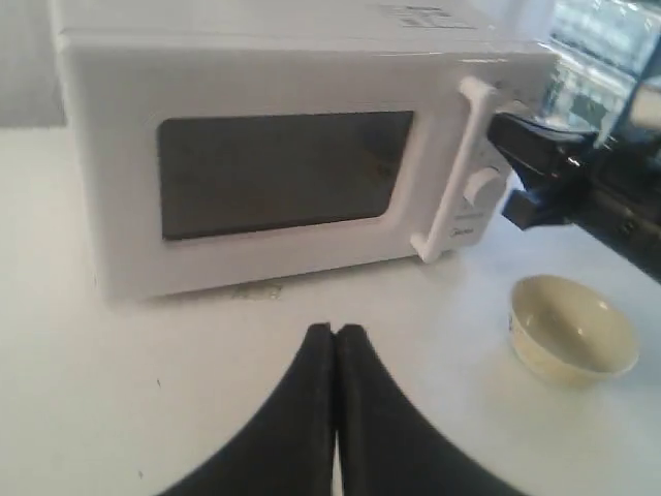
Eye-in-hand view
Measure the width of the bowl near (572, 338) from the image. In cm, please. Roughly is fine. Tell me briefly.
Somewhere near 11 cm.
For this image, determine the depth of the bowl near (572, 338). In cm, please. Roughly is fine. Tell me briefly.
Depth: 52 cm.
